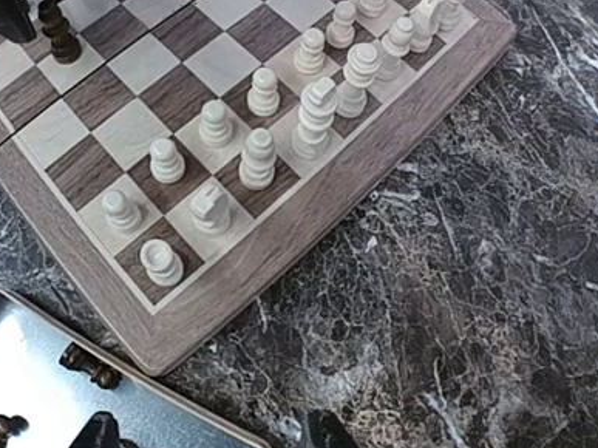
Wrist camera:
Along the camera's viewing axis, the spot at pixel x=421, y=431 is 25 centimetres out.
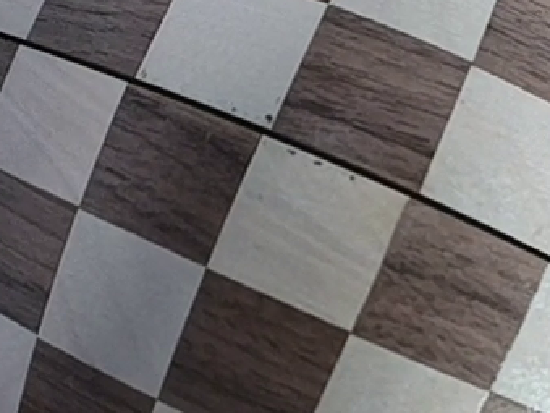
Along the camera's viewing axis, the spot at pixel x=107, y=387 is 11 centimetres out.
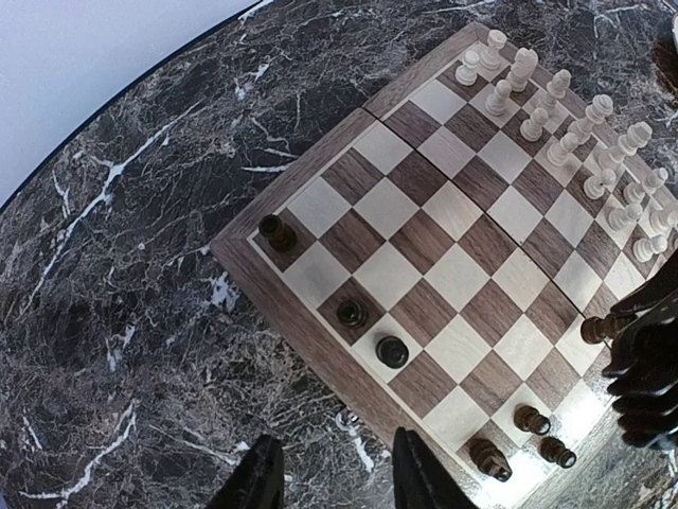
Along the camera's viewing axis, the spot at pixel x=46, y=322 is 27 centimetres out.
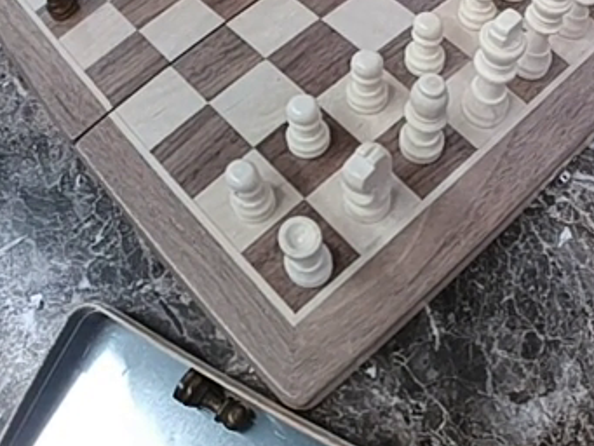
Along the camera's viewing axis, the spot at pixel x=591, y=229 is 23 centimetres out.
